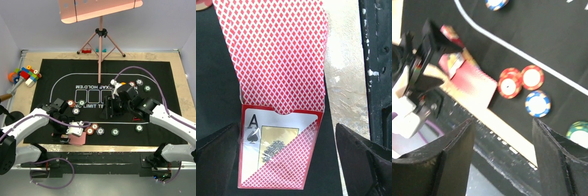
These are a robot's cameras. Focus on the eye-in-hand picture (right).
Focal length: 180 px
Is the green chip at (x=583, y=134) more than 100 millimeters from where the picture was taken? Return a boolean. True
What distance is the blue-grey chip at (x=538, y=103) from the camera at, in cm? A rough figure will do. I'd estimate 27 centimeters.
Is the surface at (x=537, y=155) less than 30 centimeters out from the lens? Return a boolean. True
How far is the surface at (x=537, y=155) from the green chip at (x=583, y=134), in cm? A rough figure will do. Around 16 centimeters.
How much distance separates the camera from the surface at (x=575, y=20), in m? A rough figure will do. Somewhere near 0.23 meters.
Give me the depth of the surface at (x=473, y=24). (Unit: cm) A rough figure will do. I'd say 34 centimeters.
